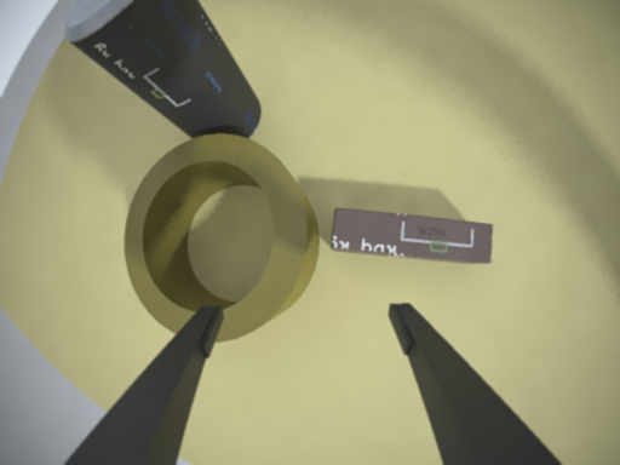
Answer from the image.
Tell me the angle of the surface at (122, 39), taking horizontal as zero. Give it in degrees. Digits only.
90
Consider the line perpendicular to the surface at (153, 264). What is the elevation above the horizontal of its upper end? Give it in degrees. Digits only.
1
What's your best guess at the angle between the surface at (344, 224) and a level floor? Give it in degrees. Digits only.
0
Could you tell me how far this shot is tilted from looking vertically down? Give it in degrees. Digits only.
11
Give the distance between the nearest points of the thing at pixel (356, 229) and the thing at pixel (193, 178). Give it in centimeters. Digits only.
0.9
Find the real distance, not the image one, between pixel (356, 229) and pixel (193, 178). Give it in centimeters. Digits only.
9.6
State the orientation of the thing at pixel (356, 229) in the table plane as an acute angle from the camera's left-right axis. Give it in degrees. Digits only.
6
